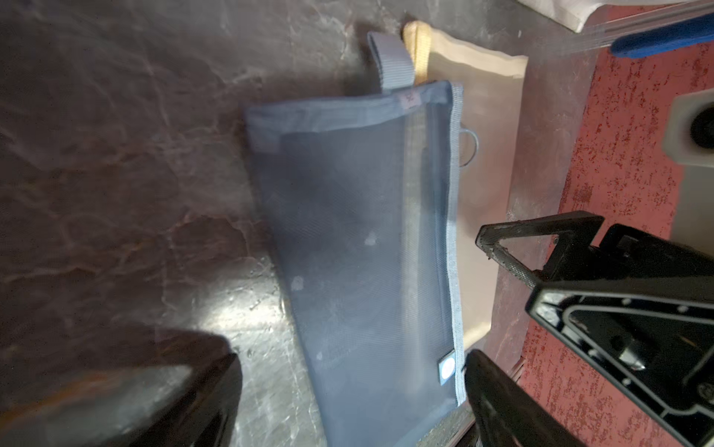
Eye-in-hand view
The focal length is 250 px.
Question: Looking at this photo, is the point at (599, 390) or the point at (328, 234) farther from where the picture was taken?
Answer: The point at (599, 390).

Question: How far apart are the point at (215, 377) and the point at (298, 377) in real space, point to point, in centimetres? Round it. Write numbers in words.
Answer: Five centimetres.

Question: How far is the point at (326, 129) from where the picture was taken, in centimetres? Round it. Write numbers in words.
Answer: Ten centimetres.

